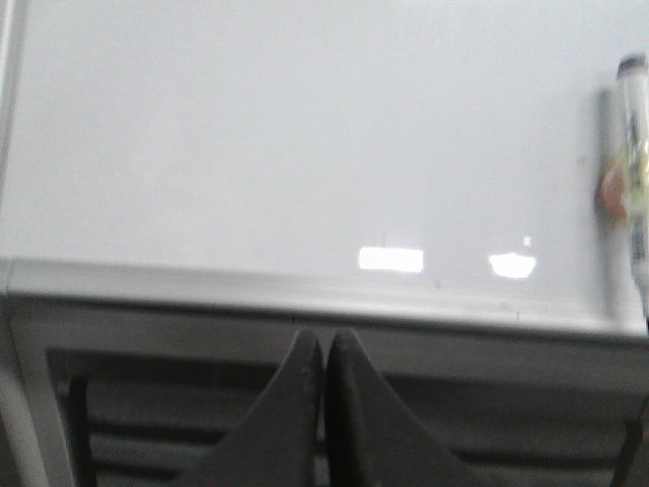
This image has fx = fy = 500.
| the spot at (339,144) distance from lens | 0.292 m |
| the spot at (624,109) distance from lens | 0.285 m |
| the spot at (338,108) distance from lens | 0.293 m |
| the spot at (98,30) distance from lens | 0.297 m |
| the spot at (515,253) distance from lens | 0.286 m |
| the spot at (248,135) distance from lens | 0.293 m |
